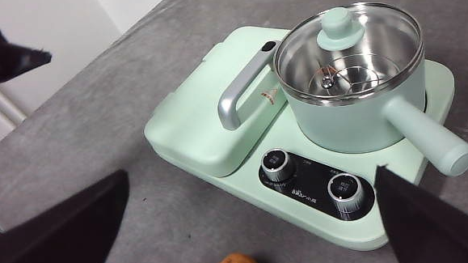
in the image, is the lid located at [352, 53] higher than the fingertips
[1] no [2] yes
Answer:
[2]
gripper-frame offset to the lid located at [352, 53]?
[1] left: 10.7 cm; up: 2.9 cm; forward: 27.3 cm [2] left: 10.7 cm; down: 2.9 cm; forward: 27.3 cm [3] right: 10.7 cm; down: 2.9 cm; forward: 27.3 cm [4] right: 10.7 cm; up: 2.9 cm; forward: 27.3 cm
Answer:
[3]
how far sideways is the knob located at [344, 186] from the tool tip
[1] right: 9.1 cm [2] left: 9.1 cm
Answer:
[1]
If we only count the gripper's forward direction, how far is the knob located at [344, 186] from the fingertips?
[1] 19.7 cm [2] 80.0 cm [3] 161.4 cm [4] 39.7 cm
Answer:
[1]
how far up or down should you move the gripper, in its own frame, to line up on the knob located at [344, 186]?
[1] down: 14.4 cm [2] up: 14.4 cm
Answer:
[1]
